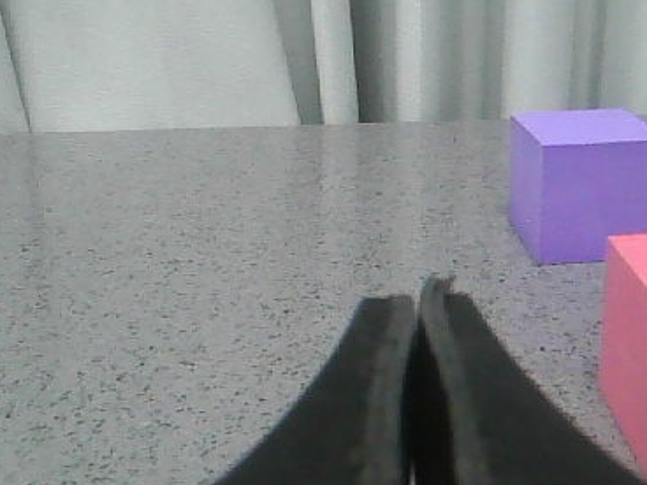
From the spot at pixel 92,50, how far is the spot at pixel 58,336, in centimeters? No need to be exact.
33
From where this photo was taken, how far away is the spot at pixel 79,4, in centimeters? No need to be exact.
63
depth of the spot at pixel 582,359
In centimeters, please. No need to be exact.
32
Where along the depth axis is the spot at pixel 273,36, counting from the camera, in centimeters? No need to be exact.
63
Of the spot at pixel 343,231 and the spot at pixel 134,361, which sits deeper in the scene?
spot at pixel 343,231
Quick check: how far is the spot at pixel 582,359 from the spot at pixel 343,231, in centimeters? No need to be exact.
16
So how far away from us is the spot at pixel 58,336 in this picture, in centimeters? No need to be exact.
37
